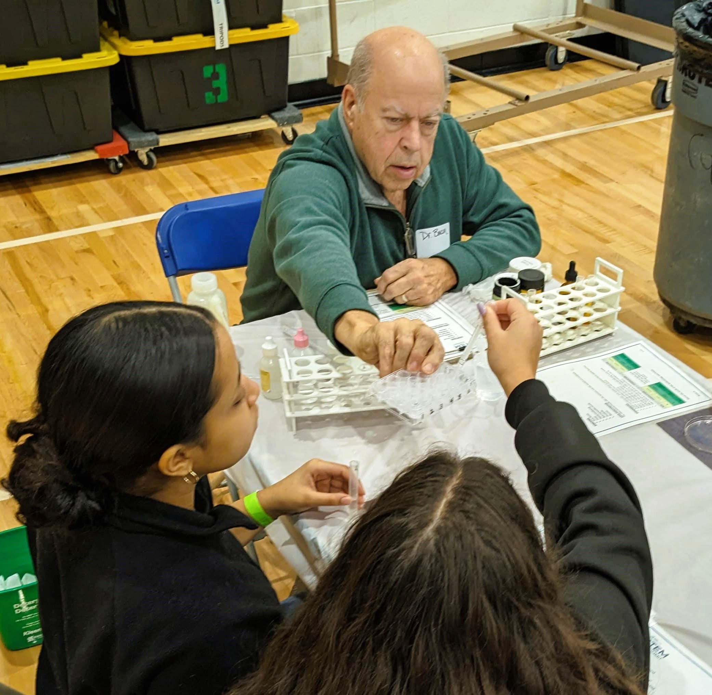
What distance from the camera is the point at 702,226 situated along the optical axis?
2656 mm

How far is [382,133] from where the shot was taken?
5.81 feet

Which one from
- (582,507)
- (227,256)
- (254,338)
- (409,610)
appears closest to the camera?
(409,610)

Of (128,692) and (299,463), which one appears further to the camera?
(299,463)

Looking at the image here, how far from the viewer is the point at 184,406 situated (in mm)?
1026

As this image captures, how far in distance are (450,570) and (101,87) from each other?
3811 millimetres

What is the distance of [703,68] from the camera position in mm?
2443

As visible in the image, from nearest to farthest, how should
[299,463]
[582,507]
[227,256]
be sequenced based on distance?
[582,507] < [299,463] < [227,256]

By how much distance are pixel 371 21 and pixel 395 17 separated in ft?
0.48

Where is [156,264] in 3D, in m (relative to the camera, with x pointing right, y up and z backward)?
(-0.81, 0.34, -3.40)

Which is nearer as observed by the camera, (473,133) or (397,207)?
(397,207)

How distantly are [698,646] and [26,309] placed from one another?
2.72 metres

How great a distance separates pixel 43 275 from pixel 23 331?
0.43m

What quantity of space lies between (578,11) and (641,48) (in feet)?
1.51

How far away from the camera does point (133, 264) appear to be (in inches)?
134

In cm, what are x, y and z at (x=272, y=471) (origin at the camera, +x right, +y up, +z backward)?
(-13, -20, -133)

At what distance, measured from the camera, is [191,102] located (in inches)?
165

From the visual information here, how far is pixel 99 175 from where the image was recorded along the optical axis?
4.16m

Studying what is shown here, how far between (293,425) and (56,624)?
0.46 metres

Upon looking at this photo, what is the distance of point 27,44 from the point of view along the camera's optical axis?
3703 mm

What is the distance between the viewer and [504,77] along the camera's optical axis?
5.25 m

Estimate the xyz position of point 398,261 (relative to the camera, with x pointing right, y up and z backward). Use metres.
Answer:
(0.10, 0.20, -1.94)
